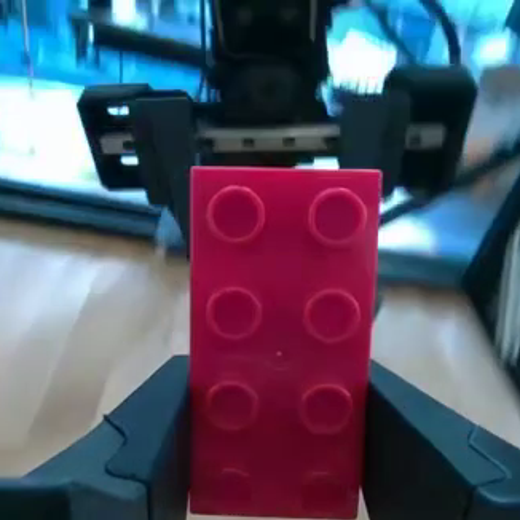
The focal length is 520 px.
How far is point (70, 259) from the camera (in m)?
0.61
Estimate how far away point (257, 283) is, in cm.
8.8
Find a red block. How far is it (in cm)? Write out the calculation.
Location: (284, 338)
Opposite edges: (277, 518), (285, 169)
Apparent size = √((285 − 277)² + (518 − 169)²) = 349 px
Real size ≈ 6.2 cm
Depth = focal length × real size / apparent size = 520 × 6.2 / 349 = 9.2 cm
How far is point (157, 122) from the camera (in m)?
0.24
